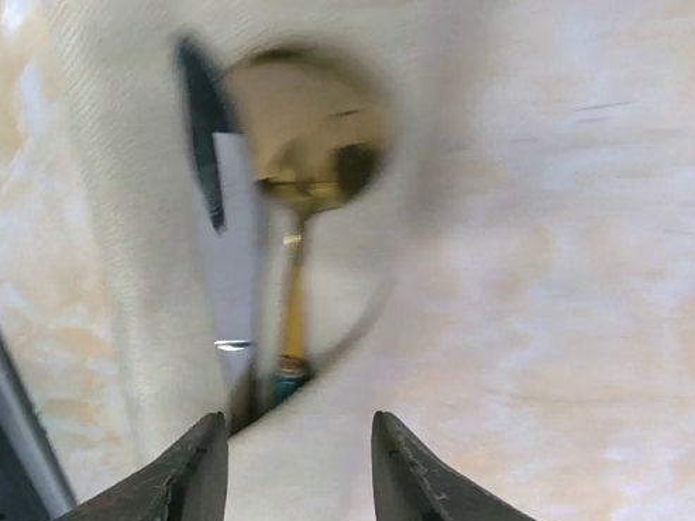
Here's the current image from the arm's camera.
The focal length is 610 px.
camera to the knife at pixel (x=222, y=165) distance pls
approx. 142 millimetres
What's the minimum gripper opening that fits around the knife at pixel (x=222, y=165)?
approx. 16 millimetres
